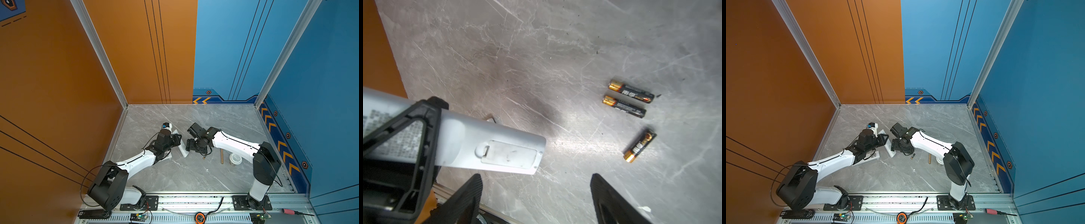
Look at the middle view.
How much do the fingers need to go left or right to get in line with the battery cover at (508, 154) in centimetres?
left by 3.2 cm
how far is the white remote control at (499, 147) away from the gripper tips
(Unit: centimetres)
about 5.8 cm
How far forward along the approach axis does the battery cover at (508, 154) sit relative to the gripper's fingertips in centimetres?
about 4.2 cm
